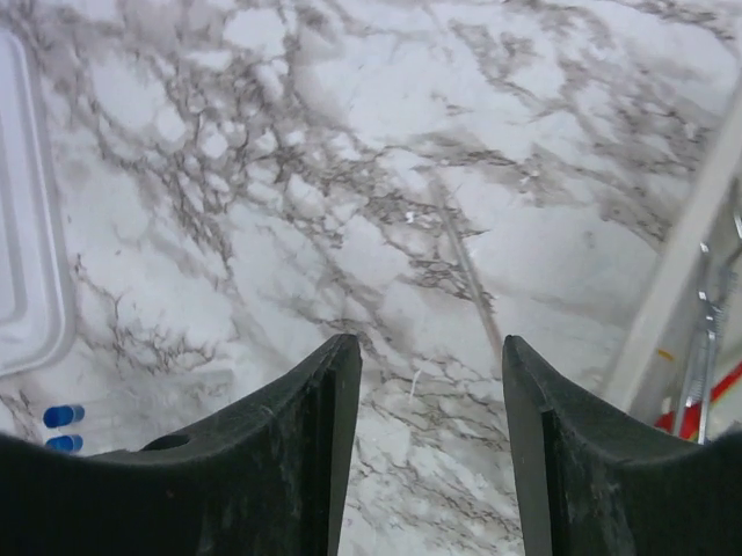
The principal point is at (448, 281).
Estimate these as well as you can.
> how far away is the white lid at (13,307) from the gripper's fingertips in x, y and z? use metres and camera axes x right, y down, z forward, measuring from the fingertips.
(-0.341, 0.002, 0.247)
